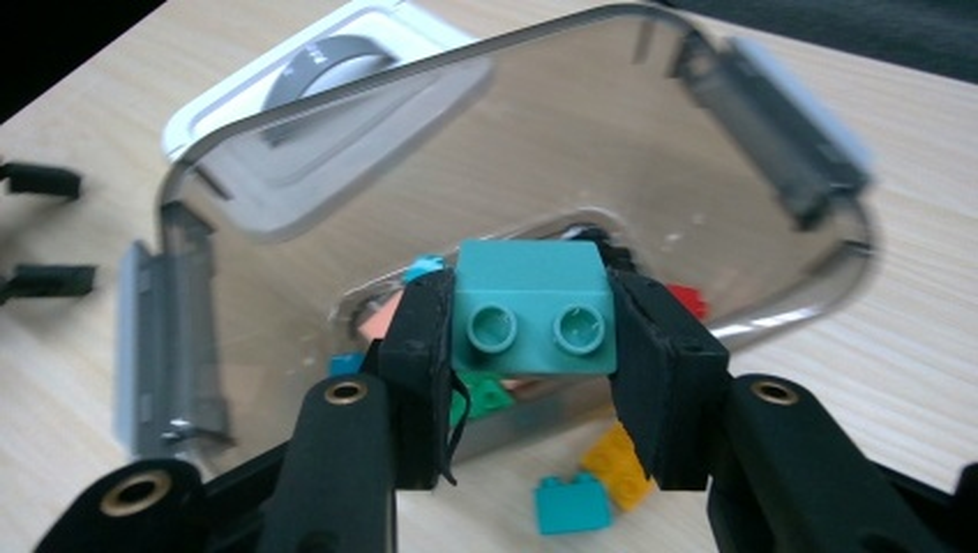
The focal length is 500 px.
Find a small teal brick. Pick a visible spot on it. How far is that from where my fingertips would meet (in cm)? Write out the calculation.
Where the fingertips would meet: at (527, 305), depth ≈ 11.2 cm
Small teal brick: at (570, 505), depth ≈ 22.0 cm
Forward = object depth − fingertip depth = 22.0 − 11.2 = 10.8 cm
Right of the fingertips ≈ 2.8 cm
Down from the fingertips ≈ 9.5 cm
Straight-line distance = √(forward² + right² + down²) = √(10.8² + 2.8² + 9.5²) = 14.7 cm
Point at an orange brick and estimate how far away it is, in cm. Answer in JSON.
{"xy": [621, 461], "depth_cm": 23.7}
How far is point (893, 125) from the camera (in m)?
0.345
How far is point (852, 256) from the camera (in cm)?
15.8
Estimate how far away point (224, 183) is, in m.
0.220
